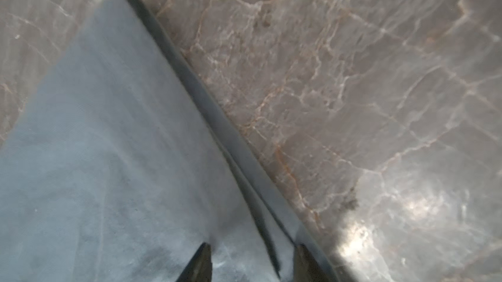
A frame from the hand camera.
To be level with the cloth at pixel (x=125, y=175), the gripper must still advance 0.8in.
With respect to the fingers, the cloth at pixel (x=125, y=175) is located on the left.
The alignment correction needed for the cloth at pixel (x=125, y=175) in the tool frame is 2.5in to the left and 1.1in up.
